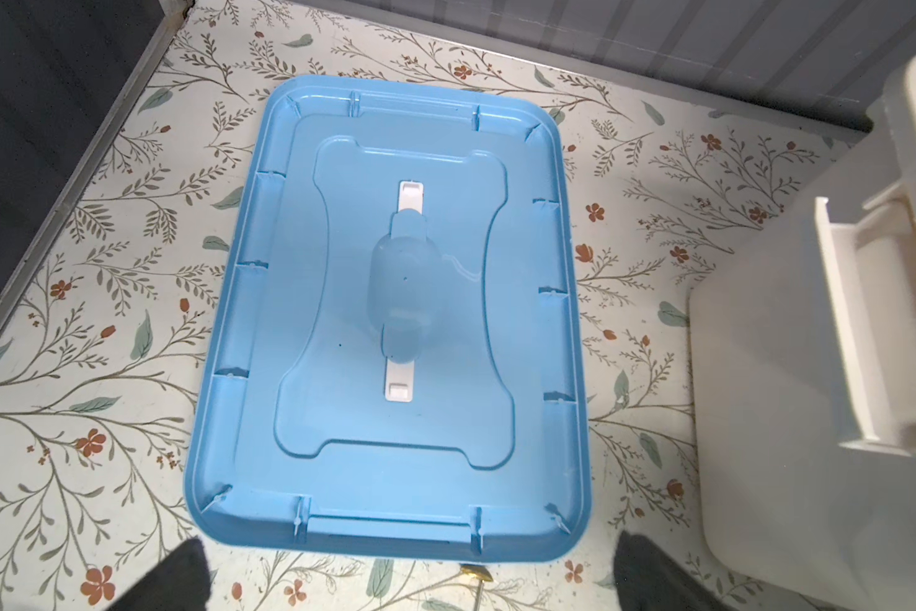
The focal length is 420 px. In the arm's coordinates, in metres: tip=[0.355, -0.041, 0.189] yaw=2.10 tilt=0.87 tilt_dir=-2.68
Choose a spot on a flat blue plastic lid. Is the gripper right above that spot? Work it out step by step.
Flat blue plastic lid: pixel (397, 310)
Spot straight below the gripper: (386, 531)
Gap right in the picture ≈ 0.006 m
Gap up in the picture ≈ 0.135 m
Picture right, in the arm's axes = (cos(yaw), sin(yaw)) = (cos(2.10), sin(2.10)) = (-0.505, 0.863)
Picture up, in the arm's axes = (-sin(yaw), cos(yaw)) = (-0.863, -0.505)
Move = gap right × picture right + gap up × picture up = 0.006 × (-0.505, 0.863) + 0.135 × (-0.863, -0.505) = (-0.120, -0.063) m
Goal = tip + move = (0.355, -0.041) + (-0.120, -0.063) = (0.235, -0.104) m
Length of the move = √((-0.120)² + (-0.063)²) = 0.136 m
Lined up (within 0.02 m)? 0.136 ≥ 0.02, so no
